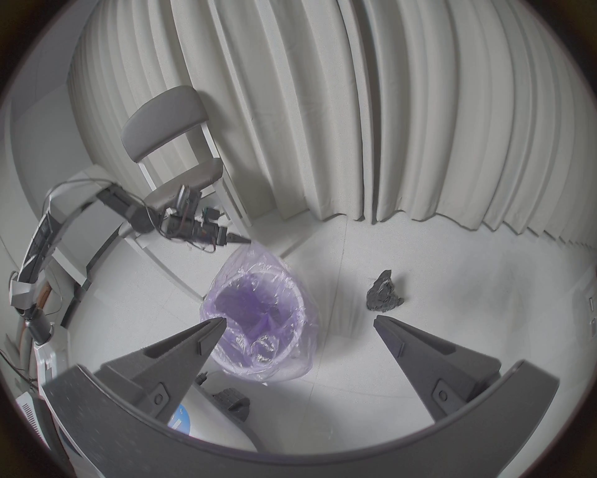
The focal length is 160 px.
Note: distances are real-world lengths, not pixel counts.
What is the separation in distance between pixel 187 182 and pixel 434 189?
86.6cm

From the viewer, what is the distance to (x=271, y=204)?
3.133 ft

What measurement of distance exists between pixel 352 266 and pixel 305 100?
61.4cm

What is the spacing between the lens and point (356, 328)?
43.2 centimetres

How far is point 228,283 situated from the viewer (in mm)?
368

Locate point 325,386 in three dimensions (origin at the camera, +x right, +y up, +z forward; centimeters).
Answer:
(7.4, -39.3, 33.4)

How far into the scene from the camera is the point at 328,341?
16.82 inches

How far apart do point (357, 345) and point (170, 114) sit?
1.067 metres

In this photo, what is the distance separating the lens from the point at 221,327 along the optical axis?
3.13 inches

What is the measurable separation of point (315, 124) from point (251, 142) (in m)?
0.354

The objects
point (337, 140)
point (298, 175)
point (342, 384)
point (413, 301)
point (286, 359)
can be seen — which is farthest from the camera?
point (298, 175)

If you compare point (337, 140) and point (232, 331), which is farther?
point (337, 140)

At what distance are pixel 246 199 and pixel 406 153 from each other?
2.642 feet

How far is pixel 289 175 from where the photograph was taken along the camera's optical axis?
2.418 feet

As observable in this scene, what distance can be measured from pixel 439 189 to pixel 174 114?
114.3 cm

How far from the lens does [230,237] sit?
38.2 cm

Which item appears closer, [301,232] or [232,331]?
[232,331]

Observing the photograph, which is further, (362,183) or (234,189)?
(234,189)

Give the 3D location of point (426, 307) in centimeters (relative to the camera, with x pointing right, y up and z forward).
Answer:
(40.4, -21.3, 40.0)

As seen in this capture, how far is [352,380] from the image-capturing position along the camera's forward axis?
0.330 metres

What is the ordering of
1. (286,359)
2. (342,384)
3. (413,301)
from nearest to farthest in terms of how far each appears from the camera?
1. (286,359)
2. (342,384)
3. (413,301)

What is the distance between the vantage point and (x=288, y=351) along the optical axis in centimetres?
23.1

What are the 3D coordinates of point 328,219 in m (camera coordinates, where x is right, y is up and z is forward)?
(0.156, 0.102, 0.802)
